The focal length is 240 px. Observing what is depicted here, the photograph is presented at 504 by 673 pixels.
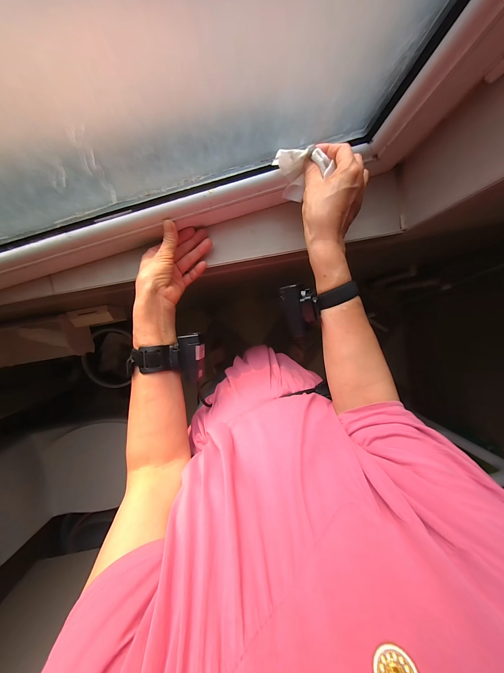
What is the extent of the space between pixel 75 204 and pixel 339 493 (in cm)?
42.4

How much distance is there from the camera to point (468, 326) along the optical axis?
962 mm

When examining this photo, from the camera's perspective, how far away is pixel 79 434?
102.2cm

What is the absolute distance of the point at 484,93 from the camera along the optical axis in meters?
0.261

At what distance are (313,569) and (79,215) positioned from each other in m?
0.440

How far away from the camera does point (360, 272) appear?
1.330 metres

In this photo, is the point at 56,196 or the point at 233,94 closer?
the point at 233,94

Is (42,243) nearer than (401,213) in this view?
Yes

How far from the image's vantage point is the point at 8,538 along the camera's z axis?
809mm

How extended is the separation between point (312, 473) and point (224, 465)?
91 millimetres

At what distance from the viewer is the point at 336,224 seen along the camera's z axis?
11.04 inches

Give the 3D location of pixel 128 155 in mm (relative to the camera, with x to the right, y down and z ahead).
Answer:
(-123, -181, 238)

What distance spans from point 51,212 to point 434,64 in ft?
1.417

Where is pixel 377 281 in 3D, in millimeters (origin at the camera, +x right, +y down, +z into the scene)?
(674, -297, 1279)

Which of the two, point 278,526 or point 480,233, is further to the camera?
point 480,233

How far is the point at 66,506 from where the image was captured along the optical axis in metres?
0.971

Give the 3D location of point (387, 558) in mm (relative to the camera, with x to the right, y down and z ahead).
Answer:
(95, 156, 167)

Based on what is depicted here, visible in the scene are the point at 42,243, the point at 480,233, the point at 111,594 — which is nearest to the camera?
the point at 111,594

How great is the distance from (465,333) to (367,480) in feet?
3.579

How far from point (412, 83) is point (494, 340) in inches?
39.53

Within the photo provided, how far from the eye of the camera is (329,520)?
0.651 ft

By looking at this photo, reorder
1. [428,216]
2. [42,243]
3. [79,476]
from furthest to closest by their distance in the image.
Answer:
1. [79,476]
2. [428,216]
3. [42,243]

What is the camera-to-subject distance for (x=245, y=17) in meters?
0.184
